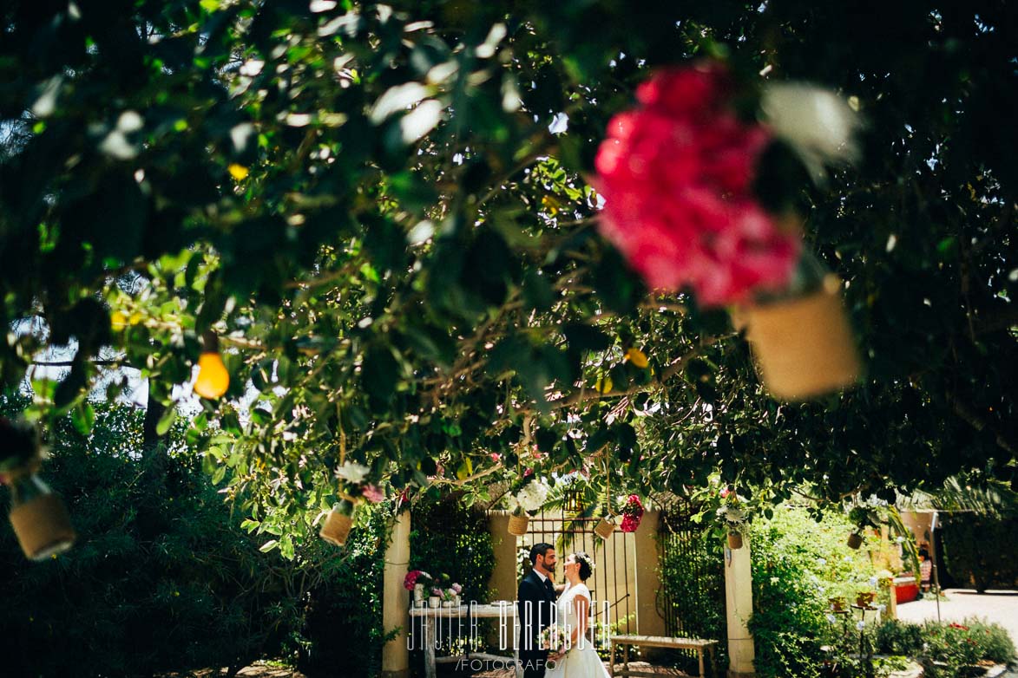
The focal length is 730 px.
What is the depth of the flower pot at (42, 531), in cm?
179.3
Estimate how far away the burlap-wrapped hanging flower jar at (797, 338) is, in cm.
98.0
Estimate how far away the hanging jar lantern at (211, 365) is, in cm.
170.9
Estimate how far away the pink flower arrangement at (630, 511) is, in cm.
603.1
